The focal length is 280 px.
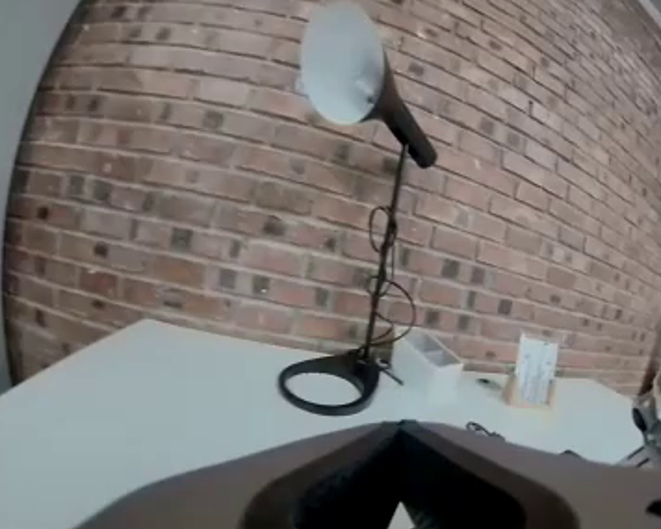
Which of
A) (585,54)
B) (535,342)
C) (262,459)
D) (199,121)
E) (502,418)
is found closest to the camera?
(262,459)

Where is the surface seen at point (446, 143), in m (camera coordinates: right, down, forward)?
(0.243, -0.270, 0.553)

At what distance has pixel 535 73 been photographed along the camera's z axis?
0.551 metres

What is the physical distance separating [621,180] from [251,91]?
43.22 inches

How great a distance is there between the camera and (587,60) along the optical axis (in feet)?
1.826

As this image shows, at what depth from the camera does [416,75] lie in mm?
536

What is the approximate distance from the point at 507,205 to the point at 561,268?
0.262m

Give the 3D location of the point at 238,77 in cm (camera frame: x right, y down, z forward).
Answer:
(-19.5, -36.9, 51.2)

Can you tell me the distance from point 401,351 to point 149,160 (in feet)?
1.996

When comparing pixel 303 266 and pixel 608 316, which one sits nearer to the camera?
pixel 303 266

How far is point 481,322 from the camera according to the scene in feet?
1.947

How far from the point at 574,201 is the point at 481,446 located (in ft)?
2.790

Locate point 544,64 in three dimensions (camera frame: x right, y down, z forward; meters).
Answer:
(0.561, -0.590, 0.549)

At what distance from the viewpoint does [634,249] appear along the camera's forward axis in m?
0.624

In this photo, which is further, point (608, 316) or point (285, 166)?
point (608, 316)

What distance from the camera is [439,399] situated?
41.6 cm

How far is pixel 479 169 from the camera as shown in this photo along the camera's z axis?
22.18 inches

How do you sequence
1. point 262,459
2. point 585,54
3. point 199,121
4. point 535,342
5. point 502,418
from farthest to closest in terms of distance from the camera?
point 585,54 → point 199,121 → point 535,342 → point 502,418 → point 262,459

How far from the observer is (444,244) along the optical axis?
572 mm

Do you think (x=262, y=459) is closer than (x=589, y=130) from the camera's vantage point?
Yes

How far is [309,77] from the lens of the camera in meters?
0.369

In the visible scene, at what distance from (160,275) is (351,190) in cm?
41.0

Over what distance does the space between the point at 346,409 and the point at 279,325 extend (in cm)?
25.7
